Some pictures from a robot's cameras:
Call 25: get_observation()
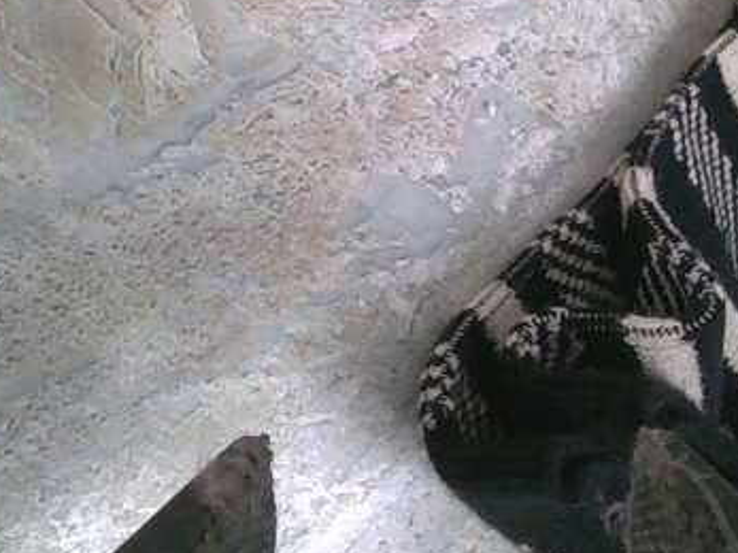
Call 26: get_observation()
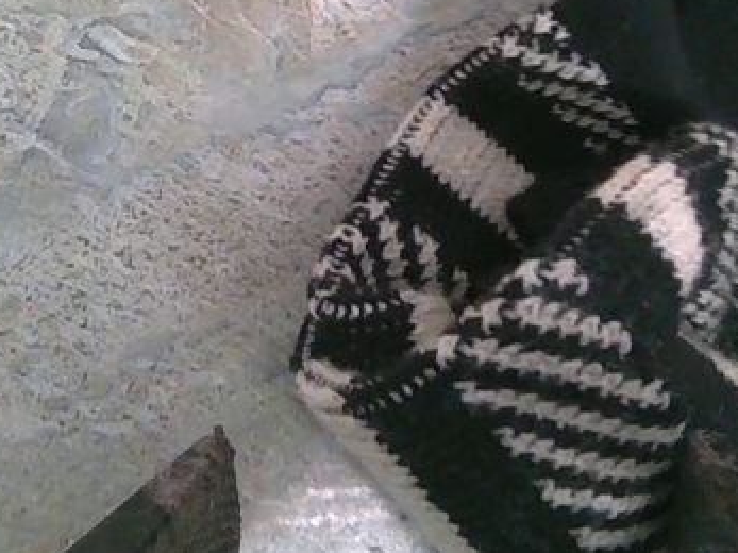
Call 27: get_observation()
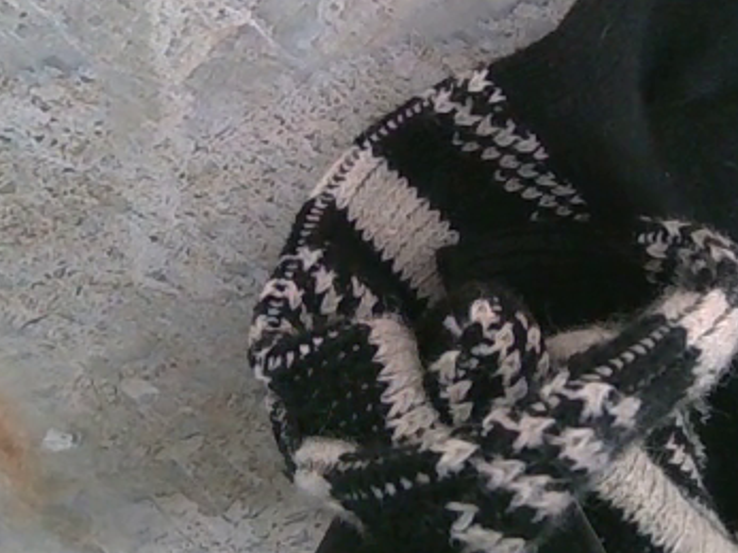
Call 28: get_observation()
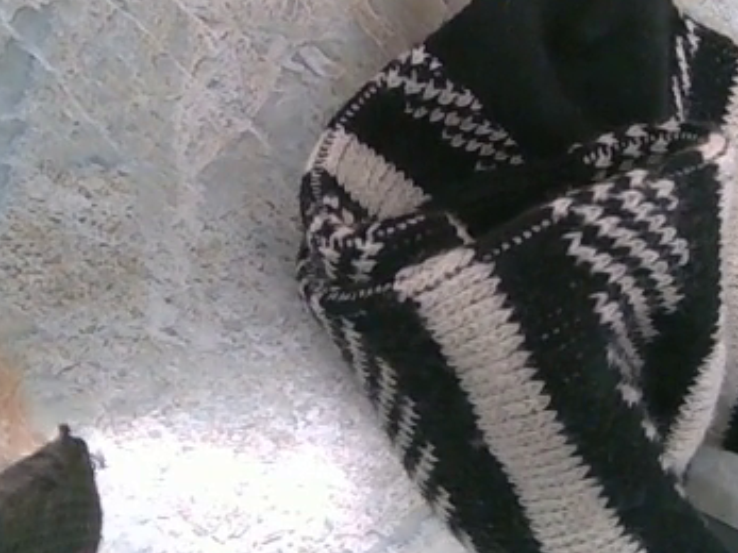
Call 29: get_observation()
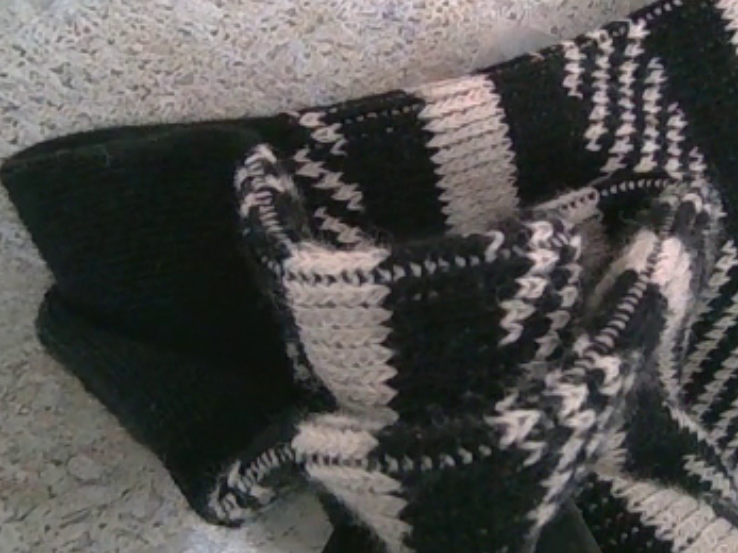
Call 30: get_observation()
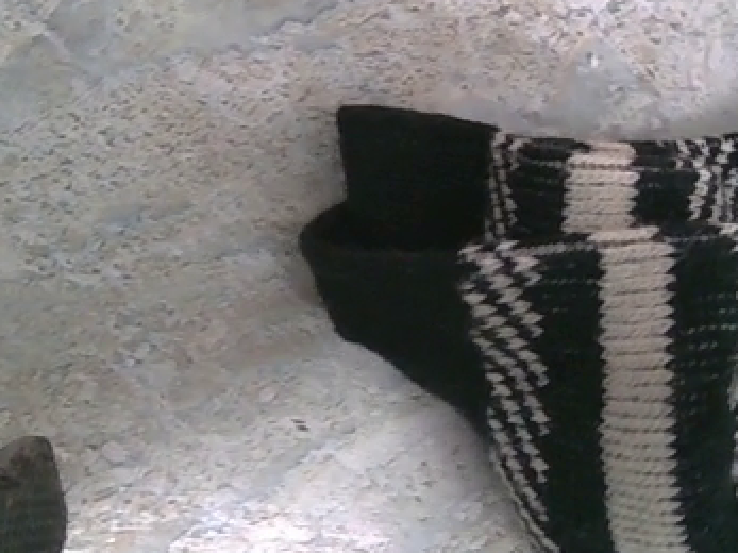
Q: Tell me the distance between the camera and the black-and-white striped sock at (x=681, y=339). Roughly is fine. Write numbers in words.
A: one hundred eleven millimetres
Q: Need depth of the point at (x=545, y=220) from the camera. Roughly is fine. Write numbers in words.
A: one hundred twenty-four millimetres
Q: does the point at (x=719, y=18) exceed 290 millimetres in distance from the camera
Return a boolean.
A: false
